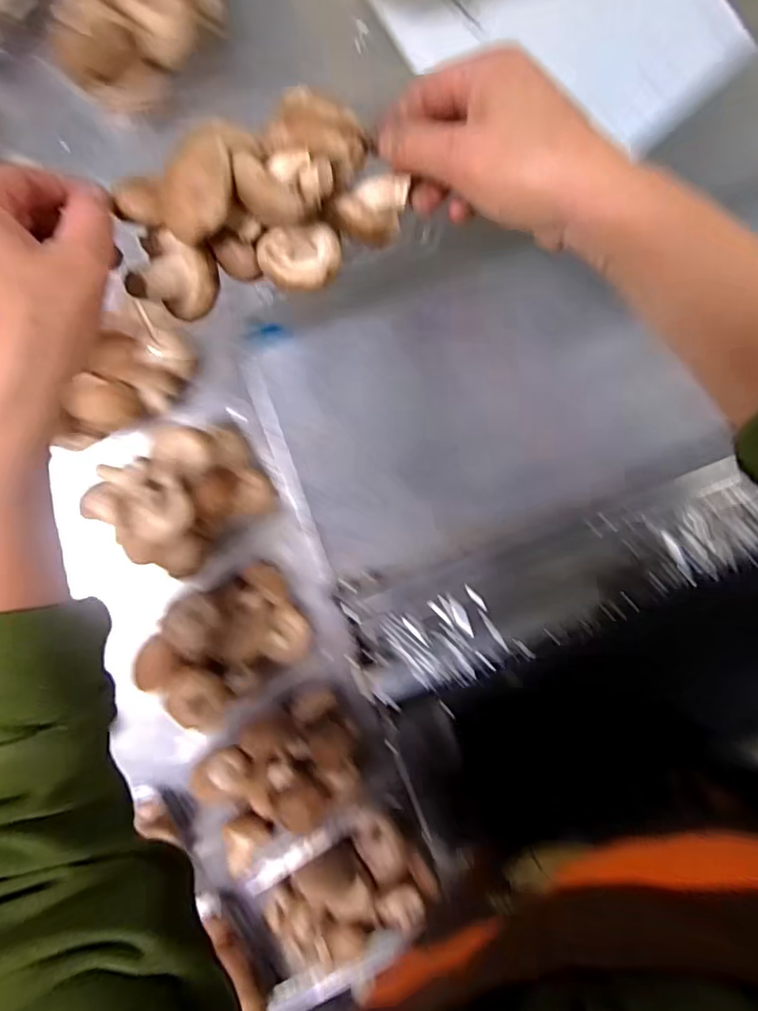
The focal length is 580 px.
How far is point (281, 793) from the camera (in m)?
0.51
